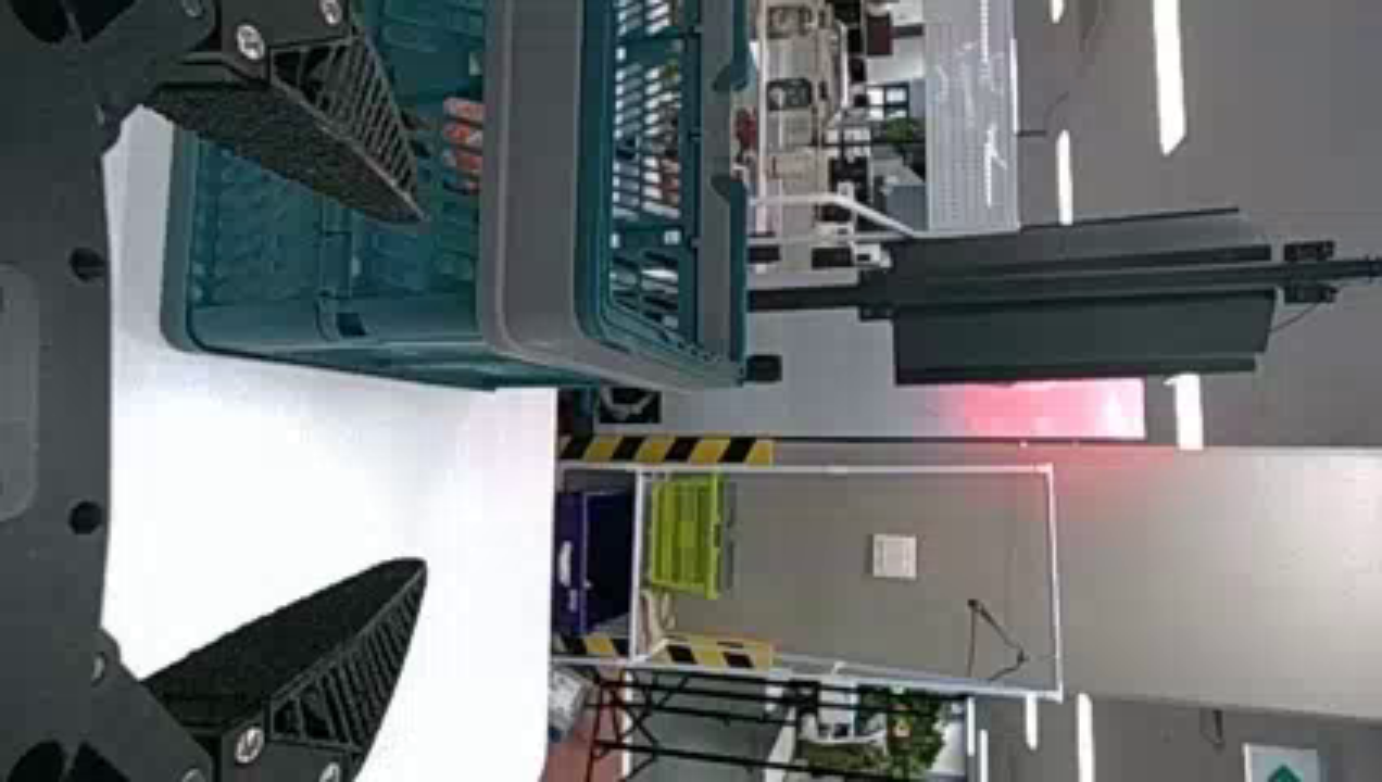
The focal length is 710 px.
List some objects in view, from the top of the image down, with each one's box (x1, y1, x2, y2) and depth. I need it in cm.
1. teal plastic crate: [166, 0, 746, 388]; 35.9 cm
2. white pegboard: [926, 0, 1020, 231]; 165.5 cm
3. lime green plastic crate: [649, 476, 727, 600]; 199.7 cm
4. purple plastic bin: [551, 492, 636, 635]; 199.2 cm

